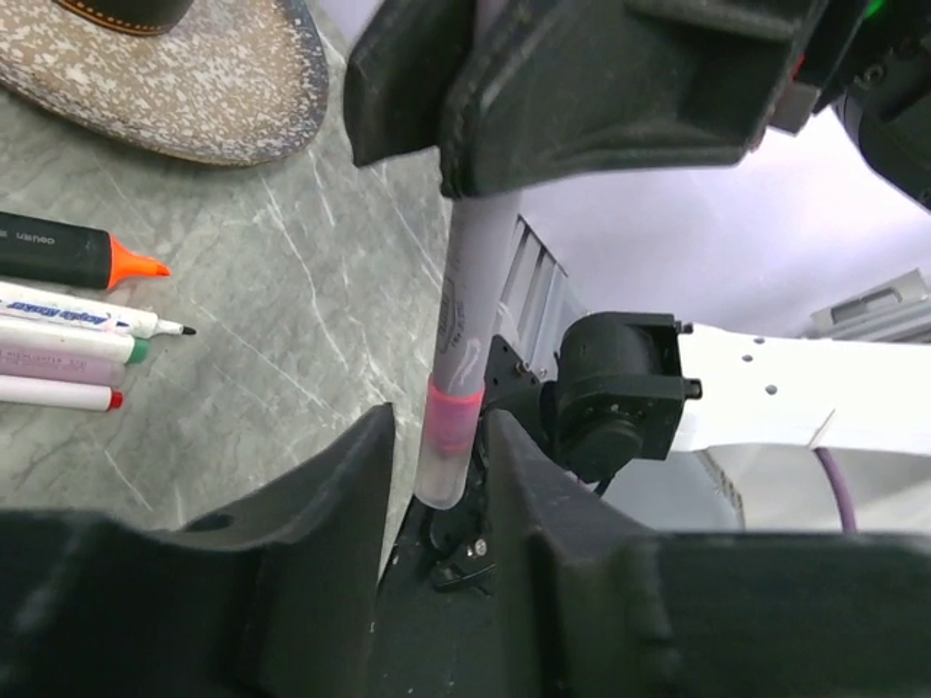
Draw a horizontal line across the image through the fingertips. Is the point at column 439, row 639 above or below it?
below
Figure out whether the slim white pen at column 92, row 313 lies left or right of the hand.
left
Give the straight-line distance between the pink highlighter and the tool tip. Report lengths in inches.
6.6
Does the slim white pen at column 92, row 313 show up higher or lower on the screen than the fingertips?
higher
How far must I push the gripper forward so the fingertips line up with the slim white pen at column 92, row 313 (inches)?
3.0
